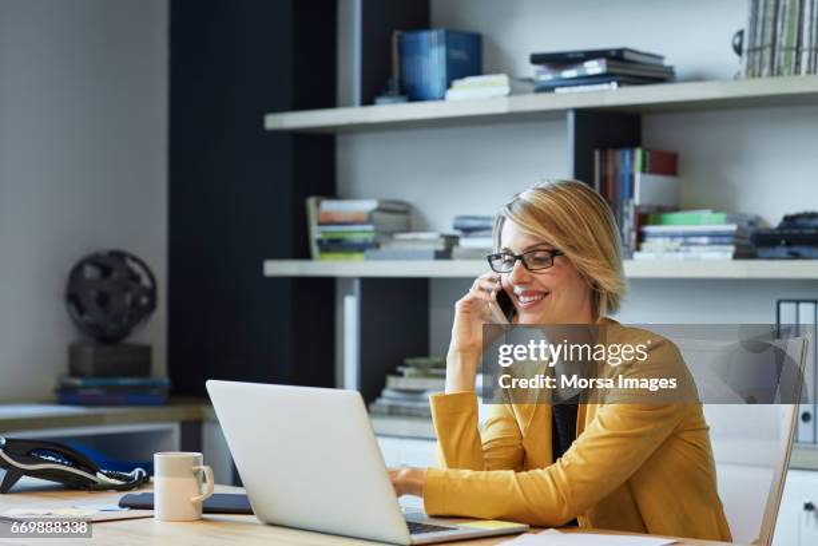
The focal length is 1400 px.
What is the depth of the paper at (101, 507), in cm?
235.2
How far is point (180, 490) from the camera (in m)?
2.229
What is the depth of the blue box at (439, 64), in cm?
429.7
